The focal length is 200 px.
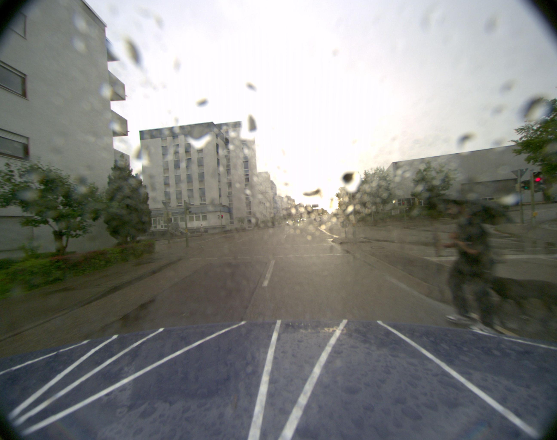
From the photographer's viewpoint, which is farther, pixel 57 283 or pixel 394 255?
pixel 394 255

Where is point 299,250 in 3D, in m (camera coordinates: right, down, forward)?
(1.09, 1.52, 10.57)

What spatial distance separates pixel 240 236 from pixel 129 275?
15529 millimetres

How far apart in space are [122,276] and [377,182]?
38.9 metres

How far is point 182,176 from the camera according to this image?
3546cm

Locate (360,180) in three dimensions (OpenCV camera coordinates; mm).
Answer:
(15914, -8222, 38474)

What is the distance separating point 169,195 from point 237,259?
109ft

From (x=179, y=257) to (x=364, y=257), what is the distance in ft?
28.0

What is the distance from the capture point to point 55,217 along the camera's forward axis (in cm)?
705

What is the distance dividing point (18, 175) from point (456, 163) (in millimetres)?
54769

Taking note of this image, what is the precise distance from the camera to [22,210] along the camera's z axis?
6.66 m

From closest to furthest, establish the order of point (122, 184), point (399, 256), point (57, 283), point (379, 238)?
point (57, 283), point (399, 256), point (122, 184), point (379, 238)

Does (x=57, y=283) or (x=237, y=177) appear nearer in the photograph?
(x=57, y=283)

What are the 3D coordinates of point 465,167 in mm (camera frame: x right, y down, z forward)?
(36063, -10589, 37875)

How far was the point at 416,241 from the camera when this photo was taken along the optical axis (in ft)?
38.2

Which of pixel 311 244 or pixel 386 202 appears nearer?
pixel 311 244

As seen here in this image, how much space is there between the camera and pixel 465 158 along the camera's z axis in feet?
124

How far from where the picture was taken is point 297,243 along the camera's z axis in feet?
44.3

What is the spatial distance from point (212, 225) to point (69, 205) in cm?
2788

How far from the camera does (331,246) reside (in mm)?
11616

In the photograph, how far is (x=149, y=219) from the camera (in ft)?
33.7

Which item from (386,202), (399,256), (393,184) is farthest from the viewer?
(393,184)

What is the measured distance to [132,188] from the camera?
395 inches
